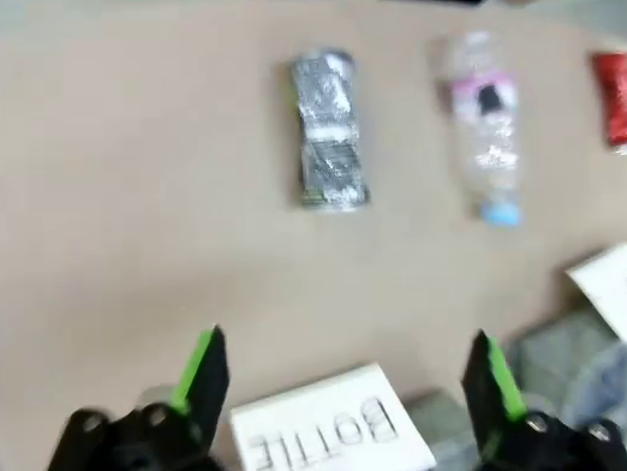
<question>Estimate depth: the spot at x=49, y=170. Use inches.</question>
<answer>10.9 in</answer>
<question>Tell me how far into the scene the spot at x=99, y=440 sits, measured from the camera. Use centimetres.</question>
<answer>8.5 cm</answer>
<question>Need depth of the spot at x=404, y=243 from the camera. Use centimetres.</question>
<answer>36.6 cm</answer>
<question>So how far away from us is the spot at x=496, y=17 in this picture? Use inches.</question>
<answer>15.3 in</answer>
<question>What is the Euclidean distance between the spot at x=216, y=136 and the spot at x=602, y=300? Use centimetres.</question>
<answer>39.3 cm</answer>
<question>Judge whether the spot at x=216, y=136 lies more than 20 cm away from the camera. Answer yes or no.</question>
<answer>yes</answer>
